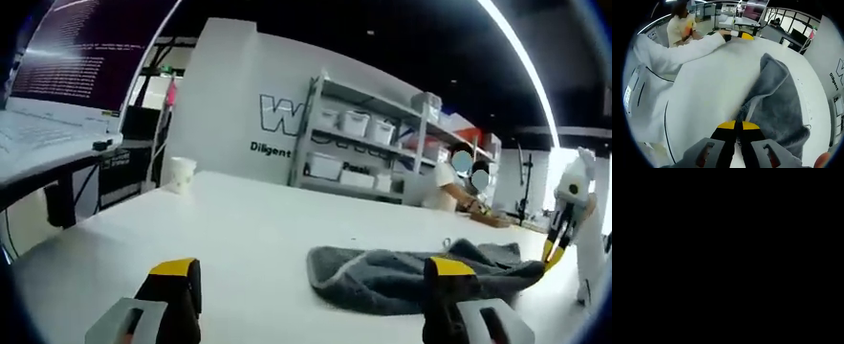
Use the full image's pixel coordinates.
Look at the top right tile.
Operator: Which of these is closer to the viewer: the point at column 724, row 54 or the towel near column 779, row 101?
Robot: The towel near column 779, row 101
Operator: Compute the depth of the point at column 733, row 100 in camera coordinates. [millimeters] A rough figure will do.
Robot: 206 millimetres
Operator: Is the point at column 779, row 41 further back in the scene than the point at column 699, row 88?
Robot: Yes
Operator: what is distance of the point at column 695, row 113 to the camera
[millimeters] A rough figure will do.
Robot: 172 millimetres
Operator: Is it the case that the point at column 787, row 102 lies farther from the camera than the point at column 785, row 55?
Robot: No
Operator: Can you estimate how far the point at column 785, row 55 is from the towel near column 779, row 101? [millimeters] A rough figure will do.
Robot: 437 millimetres
Operator: Using depth, how far is the point at column 695, row 113 from the point at column 733, row 100? [millimeters] A rough figure will do.
Robot: 112 millimetres
